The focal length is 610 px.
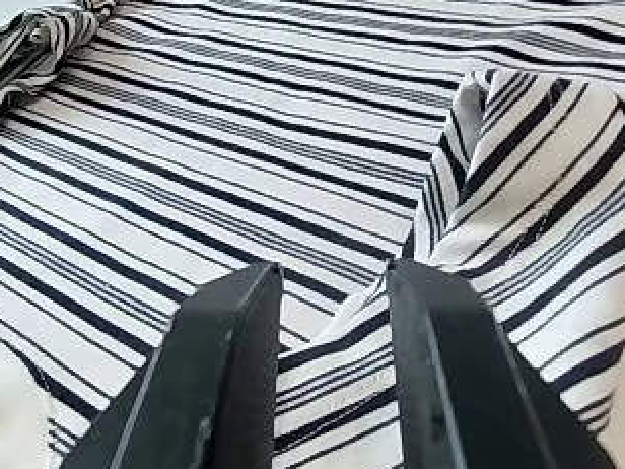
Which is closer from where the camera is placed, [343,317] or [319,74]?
[343,317]

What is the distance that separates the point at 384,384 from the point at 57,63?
0.23 m

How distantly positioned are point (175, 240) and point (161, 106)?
79 millimetres

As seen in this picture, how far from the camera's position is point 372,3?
10.41 inches

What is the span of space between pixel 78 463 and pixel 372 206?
0.13 m

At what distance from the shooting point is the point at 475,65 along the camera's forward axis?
0.702 ft

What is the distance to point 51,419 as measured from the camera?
160 mm

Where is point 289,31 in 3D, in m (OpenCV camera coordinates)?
(-0.010, -0.087, 0.266)

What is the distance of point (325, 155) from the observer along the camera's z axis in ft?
0.67

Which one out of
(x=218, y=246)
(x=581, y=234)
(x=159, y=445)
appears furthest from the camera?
(x=218, y=246)

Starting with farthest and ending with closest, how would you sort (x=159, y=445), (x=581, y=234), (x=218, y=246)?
1. (x=218, y=246)
2. (x=581, y=234)
3. (x=159, y=445)

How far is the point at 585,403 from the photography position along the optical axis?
4.60 inches

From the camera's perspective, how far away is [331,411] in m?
0.13

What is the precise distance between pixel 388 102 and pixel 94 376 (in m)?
0.13

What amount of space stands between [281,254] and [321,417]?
0.06m

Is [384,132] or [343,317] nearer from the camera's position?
[343,317]

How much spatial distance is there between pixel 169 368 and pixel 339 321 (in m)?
0.09

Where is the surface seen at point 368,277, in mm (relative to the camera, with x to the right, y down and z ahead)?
(15, 12, 167)

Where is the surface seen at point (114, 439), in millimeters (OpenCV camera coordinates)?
(-20, 21, 64)

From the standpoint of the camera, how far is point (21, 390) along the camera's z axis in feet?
0.55

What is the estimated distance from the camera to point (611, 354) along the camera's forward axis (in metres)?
0.12

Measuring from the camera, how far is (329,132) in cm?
21.2
